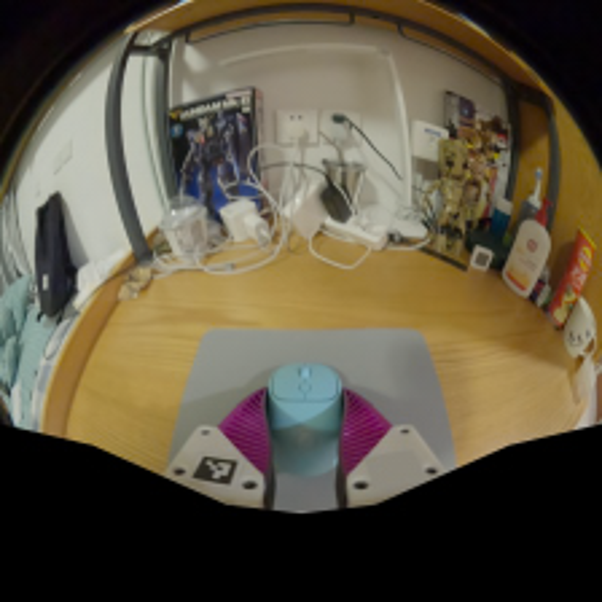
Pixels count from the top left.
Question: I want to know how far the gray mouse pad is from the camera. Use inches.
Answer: It's 8.9 inches away.

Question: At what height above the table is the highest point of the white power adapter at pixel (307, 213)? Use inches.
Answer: Its top is 3.9 inches up.

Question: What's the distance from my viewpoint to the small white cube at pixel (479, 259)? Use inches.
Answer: About 13.7 inches from the camera.

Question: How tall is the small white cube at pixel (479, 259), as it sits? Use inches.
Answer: It stands 1.5 inches high.

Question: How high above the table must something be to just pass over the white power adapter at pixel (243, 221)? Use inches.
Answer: Its top is 2.4 inches up.

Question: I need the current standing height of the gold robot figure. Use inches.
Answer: I'd say 8.4 inches.

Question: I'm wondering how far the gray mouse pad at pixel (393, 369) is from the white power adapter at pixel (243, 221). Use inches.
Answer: 13.8 inches or so.

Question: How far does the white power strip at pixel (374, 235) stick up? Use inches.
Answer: It stands 1.6 inches high.

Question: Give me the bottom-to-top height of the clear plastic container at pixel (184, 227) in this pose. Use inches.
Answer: Its top is 3.8 inches up.

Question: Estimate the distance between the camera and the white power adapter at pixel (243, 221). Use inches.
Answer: It's about 16.1 inches away.

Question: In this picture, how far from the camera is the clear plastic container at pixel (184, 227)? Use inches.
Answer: 13.8 inches.

